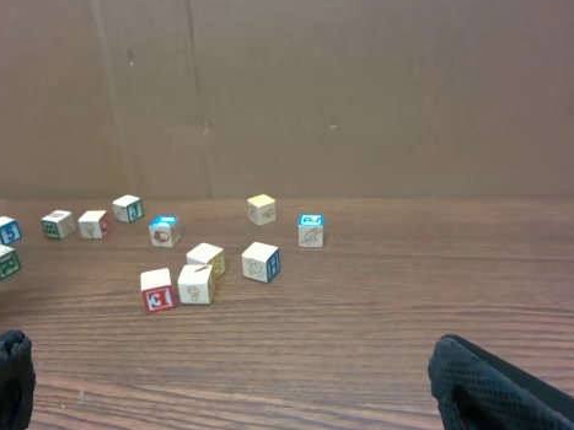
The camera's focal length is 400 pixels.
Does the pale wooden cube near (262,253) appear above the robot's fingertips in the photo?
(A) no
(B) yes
(B) yes
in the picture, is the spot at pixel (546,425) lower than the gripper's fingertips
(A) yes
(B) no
(A) yes
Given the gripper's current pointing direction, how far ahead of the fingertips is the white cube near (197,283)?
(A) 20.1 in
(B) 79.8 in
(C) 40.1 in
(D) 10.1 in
(D) 10.1 in
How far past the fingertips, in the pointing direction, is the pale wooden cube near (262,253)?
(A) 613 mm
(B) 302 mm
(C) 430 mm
(B) 302 mm
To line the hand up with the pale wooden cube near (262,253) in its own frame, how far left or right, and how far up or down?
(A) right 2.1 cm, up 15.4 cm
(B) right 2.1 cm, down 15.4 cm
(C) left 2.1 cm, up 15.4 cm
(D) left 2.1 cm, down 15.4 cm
(B) right 2.1 cm, down 15.4 cm
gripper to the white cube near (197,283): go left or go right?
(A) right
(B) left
(B) left
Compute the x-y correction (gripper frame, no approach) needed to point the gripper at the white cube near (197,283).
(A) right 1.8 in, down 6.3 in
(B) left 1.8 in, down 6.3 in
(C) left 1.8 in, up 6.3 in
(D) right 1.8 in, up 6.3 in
(B) left 1.8 in, down 6.3 in
